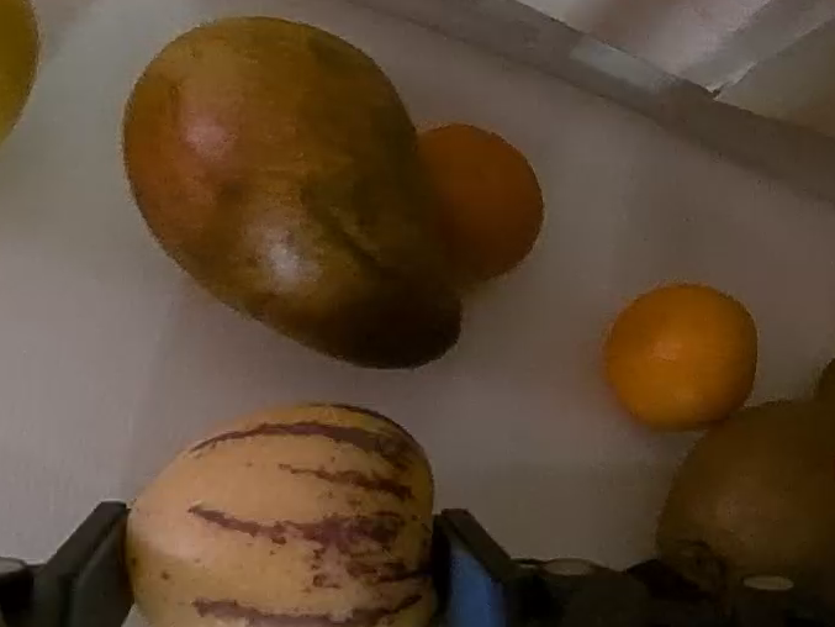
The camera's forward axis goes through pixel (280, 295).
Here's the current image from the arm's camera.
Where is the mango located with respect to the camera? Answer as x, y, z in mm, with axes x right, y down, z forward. (1, -19, 149)
